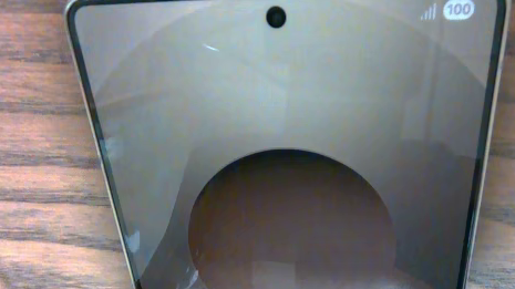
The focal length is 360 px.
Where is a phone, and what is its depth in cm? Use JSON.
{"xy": [291, 111], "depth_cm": 6.8}
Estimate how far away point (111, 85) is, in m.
0.07
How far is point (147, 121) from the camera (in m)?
0.07
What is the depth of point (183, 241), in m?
0.08
